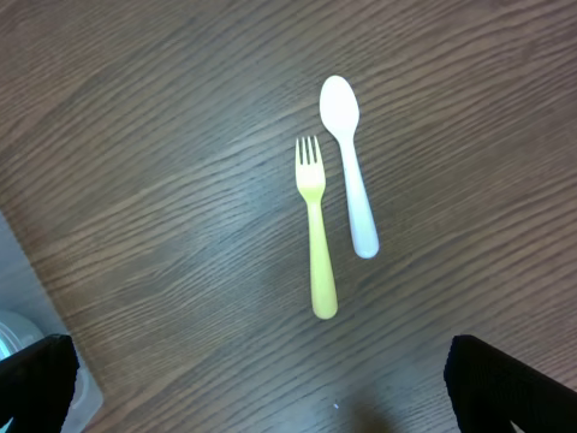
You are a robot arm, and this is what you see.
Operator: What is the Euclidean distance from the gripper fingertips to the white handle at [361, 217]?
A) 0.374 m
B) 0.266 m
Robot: B
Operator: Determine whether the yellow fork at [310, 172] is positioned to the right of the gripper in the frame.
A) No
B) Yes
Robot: B
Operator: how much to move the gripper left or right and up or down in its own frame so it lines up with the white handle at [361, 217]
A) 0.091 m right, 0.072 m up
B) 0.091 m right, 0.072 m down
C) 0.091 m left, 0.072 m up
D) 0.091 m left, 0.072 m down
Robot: B
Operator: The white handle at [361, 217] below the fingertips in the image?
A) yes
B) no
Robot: B
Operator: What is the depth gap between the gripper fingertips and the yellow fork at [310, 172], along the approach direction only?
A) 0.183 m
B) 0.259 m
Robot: B
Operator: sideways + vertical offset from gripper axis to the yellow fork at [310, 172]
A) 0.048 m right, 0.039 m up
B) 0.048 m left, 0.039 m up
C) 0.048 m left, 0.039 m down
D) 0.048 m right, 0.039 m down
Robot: D
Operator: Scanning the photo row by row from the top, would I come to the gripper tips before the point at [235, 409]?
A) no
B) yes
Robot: B
